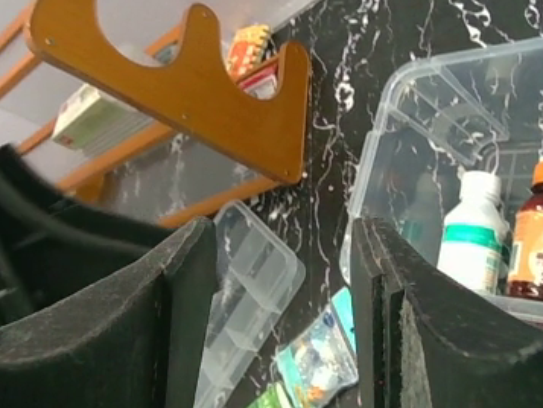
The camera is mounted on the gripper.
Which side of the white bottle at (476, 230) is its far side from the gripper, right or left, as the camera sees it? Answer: Right
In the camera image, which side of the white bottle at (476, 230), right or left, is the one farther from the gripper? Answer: Right
